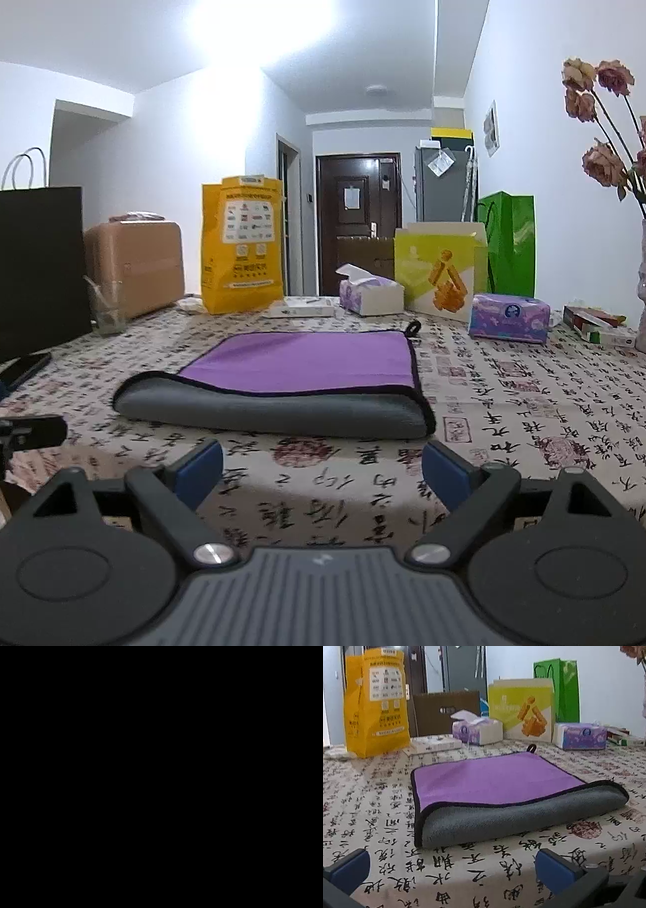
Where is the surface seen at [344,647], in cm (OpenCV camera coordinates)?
(-219.8, -215.4, 339.9)

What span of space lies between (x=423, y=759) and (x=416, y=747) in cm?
6.4

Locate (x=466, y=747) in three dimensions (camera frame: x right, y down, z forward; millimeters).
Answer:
(-51, -83, 734)

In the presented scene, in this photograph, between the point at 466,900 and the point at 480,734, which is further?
the point at 480,734

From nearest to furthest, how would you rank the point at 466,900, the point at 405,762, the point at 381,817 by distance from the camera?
the point at 466,900
the point at 381,817
the point at 405,762

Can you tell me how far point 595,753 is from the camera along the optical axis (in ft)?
2.15

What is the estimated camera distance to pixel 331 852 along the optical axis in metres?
0.25

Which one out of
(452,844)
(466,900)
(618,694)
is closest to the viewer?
(466,900)

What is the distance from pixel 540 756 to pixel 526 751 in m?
0.07

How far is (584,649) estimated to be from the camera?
1.21 m

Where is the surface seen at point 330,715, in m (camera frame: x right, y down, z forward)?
(-1.841, -0.771, 2.695)

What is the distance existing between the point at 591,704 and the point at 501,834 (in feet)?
3.96

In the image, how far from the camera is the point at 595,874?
3.43 inches

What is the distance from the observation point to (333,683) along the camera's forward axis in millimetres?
2761

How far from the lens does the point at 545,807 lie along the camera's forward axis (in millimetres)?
309

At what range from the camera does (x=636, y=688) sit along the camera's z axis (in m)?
0.91

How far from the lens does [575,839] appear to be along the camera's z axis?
0.28 meters

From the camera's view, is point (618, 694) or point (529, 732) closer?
point (529, 732)

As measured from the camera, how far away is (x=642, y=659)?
659mm

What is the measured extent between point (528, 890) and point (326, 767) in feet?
1.99

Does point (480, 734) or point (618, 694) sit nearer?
point (480, 734)

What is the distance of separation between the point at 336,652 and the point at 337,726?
1070mm

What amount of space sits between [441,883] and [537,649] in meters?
1.91
